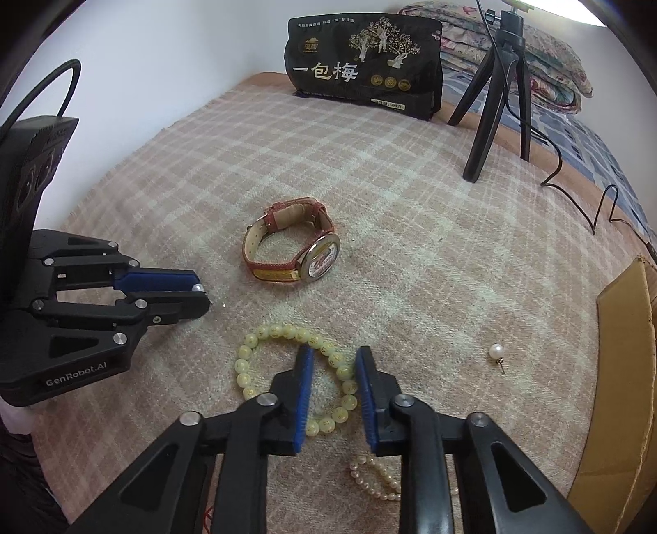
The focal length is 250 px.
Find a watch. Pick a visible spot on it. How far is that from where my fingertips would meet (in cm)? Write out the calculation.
Where the fingertips would meet: at (332, 355), depth ≈ 12.9 cm
Watch: at (318, 254), depth ≈ 14.1 cm
Forward = object depth − fingertip depth = 14.1 − 12.9 = 1.2 cm
Right of the fingertips ≈ -0.8 cm
Down from the fingertips ≈ -5.4 cm
Total distance = √(forward² + right² + down²) = √(1.2² + (-0.8)² + (-5.4)²) = 5.6 cm
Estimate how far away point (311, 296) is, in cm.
14.3
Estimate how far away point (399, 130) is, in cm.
24.3
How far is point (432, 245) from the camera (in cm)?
15.6
